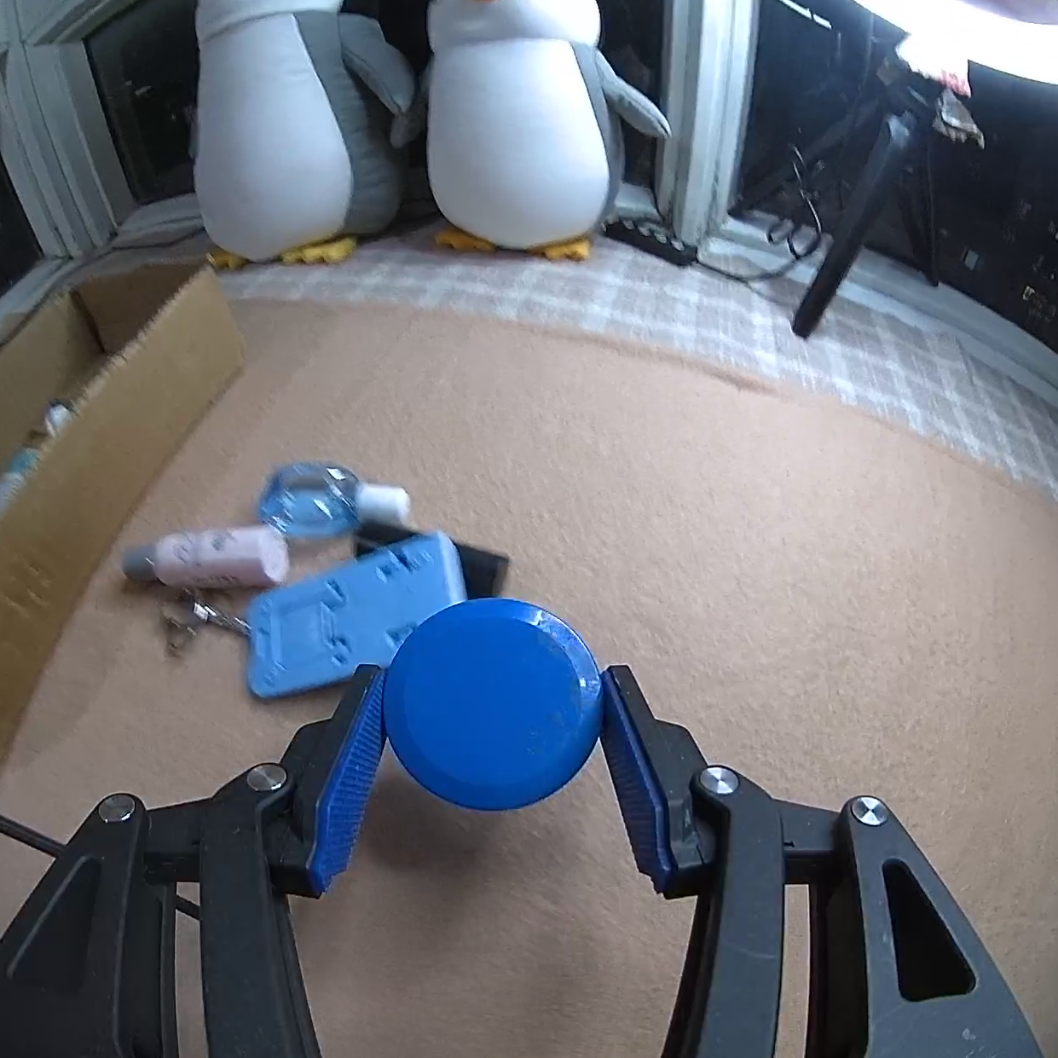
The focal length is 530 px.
Input: The blue case at (315, 628) lands on which side, left or right, if the image is flipped side-to-side?
Output: right
Input: Going by the picture, should the brown cardboard box at (140, 351) be shifted left or right to make it more off-centre?
Output: left
